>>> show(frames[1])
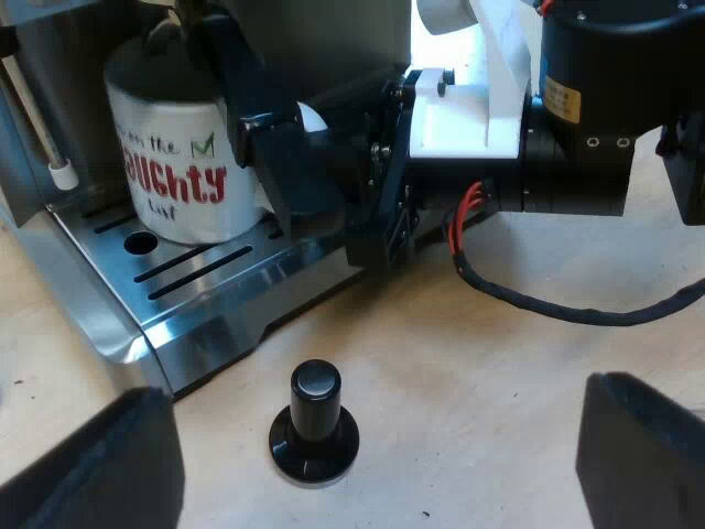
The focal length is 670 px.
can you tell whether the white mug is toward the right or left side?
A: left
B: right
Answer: A: left
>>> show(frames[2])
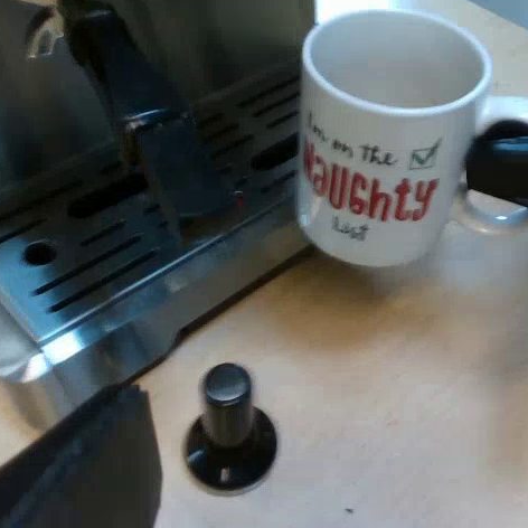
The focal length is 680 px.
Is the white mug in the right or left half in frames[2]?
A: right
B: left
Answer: A: right
